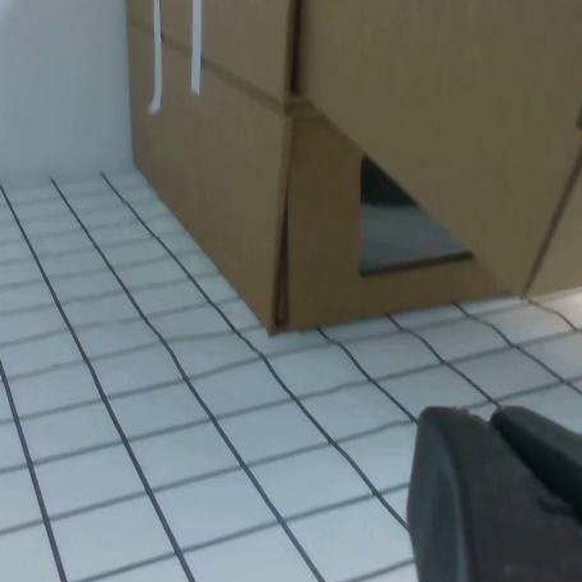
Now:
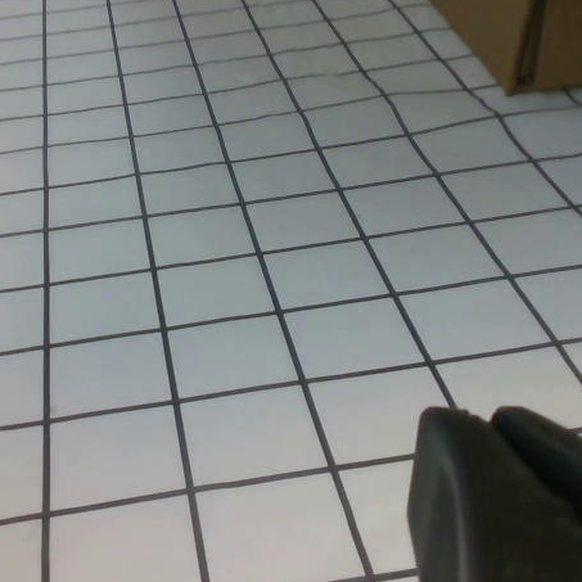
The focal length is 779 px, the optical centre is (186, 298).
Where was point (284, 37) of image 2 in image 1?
[71, 286]
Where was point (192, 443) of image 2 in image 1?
out of view
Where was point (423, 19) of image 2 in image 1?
[195, 265]
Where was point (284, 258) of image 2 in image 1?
[71, 523]
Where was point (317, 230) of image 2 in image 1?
[104, 487]
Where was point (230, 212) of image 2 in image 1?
[17, 475]
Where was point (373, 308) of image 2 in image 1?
[158, 571]
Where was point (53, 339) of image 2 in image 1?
out of view
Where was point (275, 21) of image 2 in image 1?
[63, 270]
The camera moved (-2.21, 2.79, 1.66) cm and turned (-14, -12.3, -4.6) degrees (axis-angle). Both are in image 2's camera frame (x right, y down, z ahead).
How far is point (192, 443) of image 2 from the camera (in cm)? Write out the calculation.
Same point in image 1: out of view, so can't triangulate
Estimated depth ~ 27.5 cm
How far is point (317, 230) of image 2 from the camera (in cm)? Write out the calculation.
Same point in image 1: (104, 487)
Lens distortion: small
Corrected for the turn = (104, 487) rotated by (14, 12.3, 4.6) degrees = (266, 292)
Shift in y = 292 - 230 = 62 px
Pixels from centre = 292 - 298 = -6 px
Depth = (focal length * move down - pixels from centre * move ahead) / shift = (779 * 2.79 - (-6) * 1.66) / 62 = (2173.41 - (-9.96)) / 62 = 2183.37 / 62 = 35.2 cm
